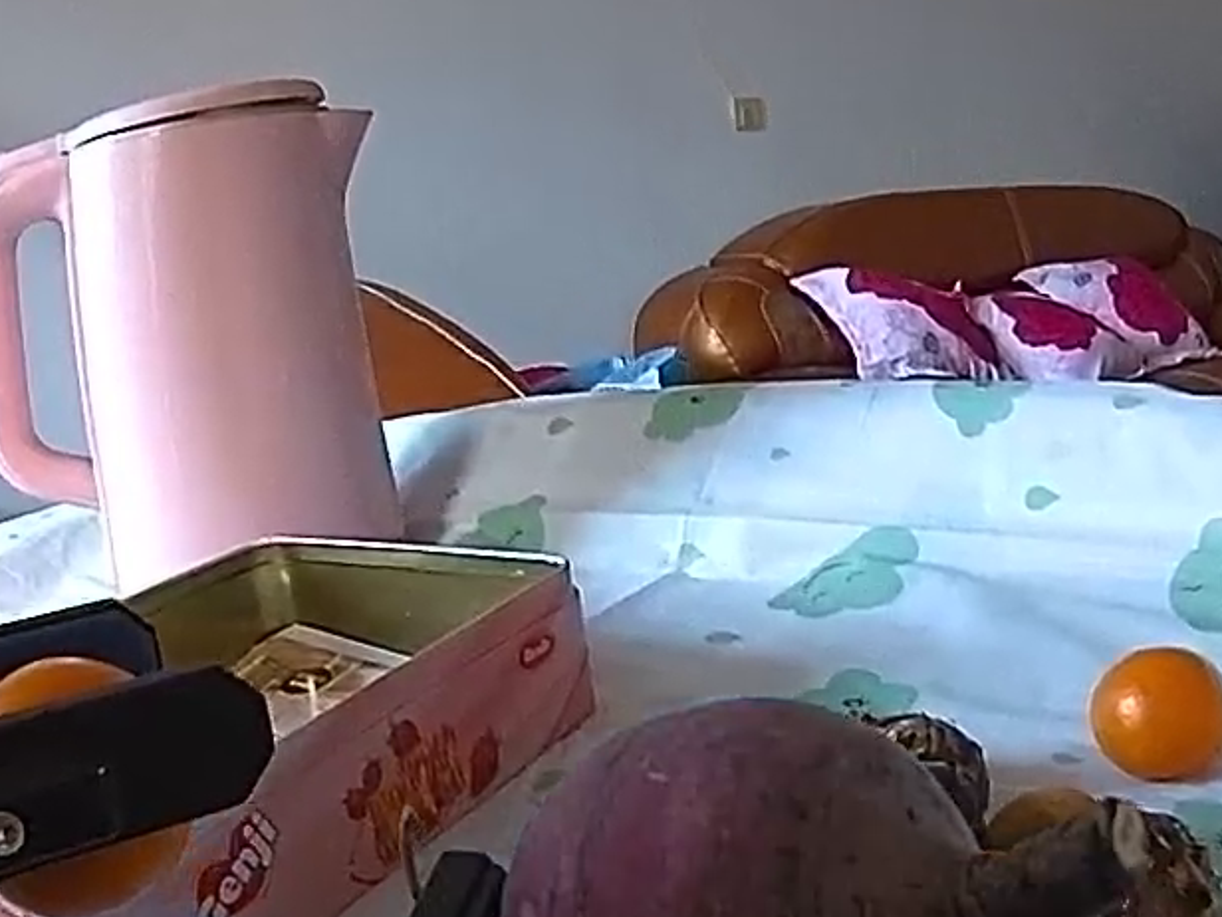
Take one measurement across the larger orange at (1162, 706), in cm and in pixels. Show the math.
Actual span ≈ 3.5 cm
Edge pixels: (1162, 648), (1162, 781)
Span in pixels = 781 - 648 = 133 px
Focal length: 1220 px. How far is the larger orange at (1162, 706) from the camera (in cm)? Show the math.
Distance from the camera = focal length * actual span / span in pixels = 1220 * 3.5 / 133 = 32.1 cm
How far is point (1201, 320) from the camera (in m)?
3.389
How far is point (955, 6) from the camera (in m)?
3.350
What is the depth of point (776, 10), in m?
3.037
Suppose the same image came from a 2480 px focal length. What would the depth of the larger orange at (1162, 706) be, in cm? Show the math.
Distance from the camera = focal length * actual span / span in pixels = 2480 * 3.5 / 133 = 65.3 cm
